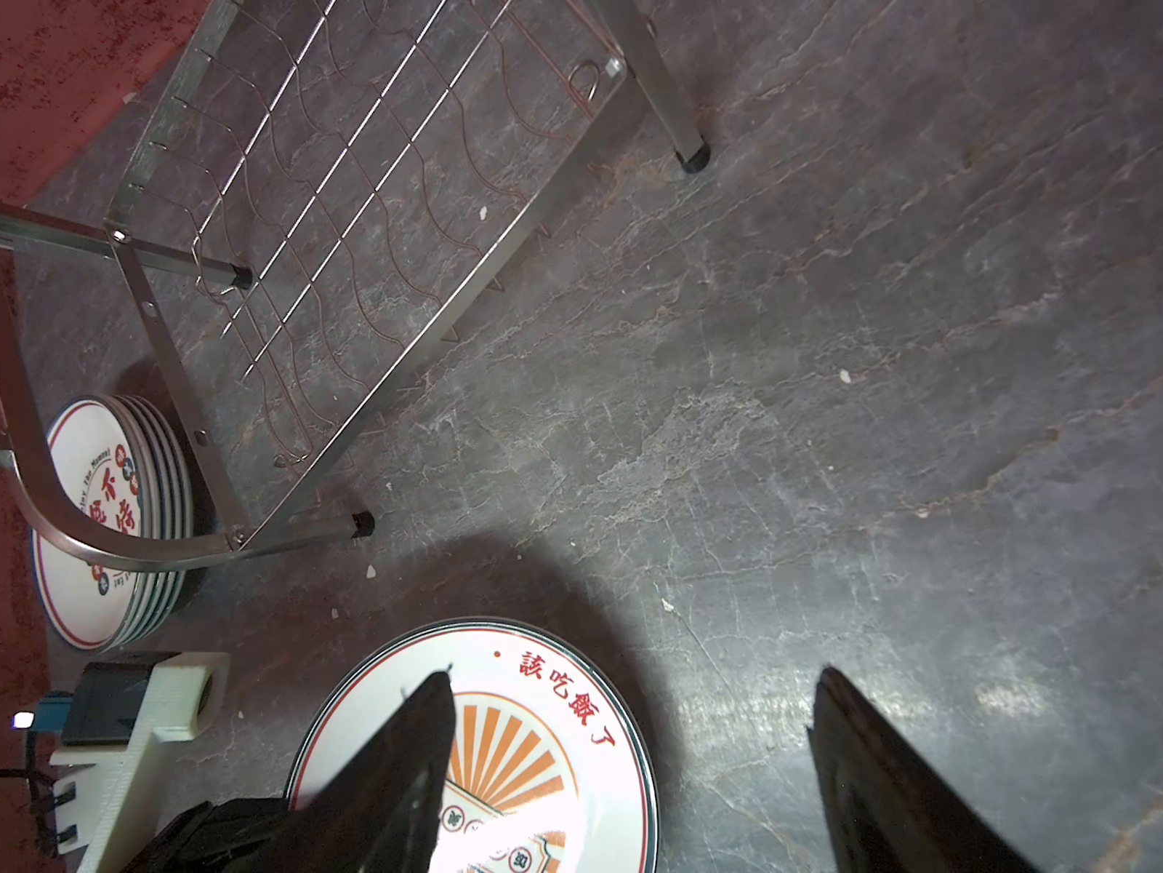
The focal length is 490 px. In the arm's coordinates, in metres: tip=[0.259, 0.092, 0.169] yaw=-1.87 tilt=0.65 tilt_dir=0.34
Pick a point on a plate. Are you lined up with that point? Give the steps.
Plate: at (550, 783)
Where the gripper would land, going straight down: (763, 554)
Gap right in the image: about -0.108 m
Gap up in the image: about -0.118 m
Image right, in the arm's axes = (cos(yaw), sin(yaw)) = (cos(-1.87), sin(-1.87)) = (-0.295, -0.956)
Image up, in the arm's axes = (-sin(yaw), cos(yaw)) = (0.956, -0.295)
Move = gap right * image right + gap up * image up = -0.108 * (-0.295, -0.956) + (-0.118) * (0.956, -0.295) = (-0.081, 0.138) m
Goal = tip + move = (0.259, 0.092) + (-0.081, 0.138) = (0.178, 0.230) m
Length of the move = sqrt((-0.081)^2 + 0.138^2) = 0.160 m
Lined up (within 0.02 m)? 0.160 >= 0.02, so no
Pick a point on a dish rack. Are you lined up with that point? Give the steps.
Dish rack: at (366, 140)
Where the gripper would land, going straight down: (763, 554)
Gap right in the image: about -0.276 m
Gap up in the image: about 0.254 m
Image right, in the arm's axes = (cos(yaw), sin(yaw)) = (cos(-1.87), sin(-1.87)) = (-0.295, -0.956)
Image up, in the arm's axes = (-sin(yaw), cos(yaw)) = (0.956, -0.295)
Move = gap right * image right + gap up * image up = -0.276 * (-0.295, -0.956) + 0.254 * (0.956, -0.295) = (0.324, 0.189) m
Goal = tip + move = (0.259, 0.092) + (0.324, 0.189) = (0.583, 0.281) m
Length of the move = sqrt(0.324^2 + 0.189^2) = 0.375 m
Lined up (within 0.02 m)? 0.375 >= 0.02, so no
